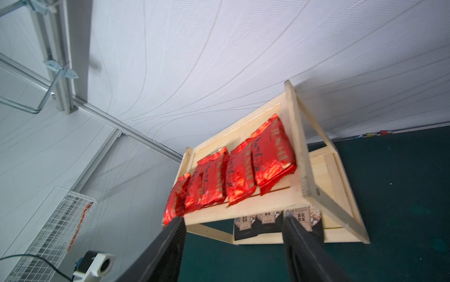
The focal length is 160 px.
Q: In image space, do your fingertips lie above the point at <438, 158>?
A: No.
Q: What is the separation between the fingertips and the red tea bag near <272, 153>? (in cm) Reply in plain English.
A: The Euclidean distance from the gripper fingertips to the red tea bag near <272, 153> is 11.2 cm.
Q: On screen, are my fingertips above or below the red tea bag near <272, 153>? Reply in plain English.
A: The fingertips appear below the red tea bag near <272, 153> in the frame.
